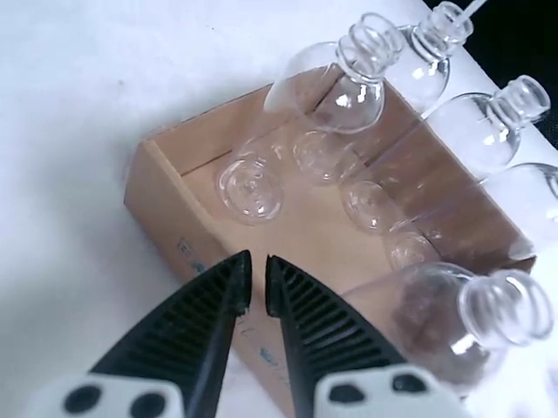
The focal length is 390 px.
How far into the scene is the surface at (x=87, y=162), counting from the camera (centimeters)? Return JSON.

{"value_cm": 19.1}

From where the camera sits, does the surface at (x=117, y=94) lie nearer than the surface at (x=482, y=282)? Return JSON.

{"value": false}

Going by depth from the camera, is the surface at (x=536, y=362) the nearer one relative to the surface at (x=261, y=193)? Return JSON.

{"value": false}

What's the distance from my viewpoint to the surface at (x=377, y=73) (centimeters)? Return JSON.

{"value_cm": 14.1}

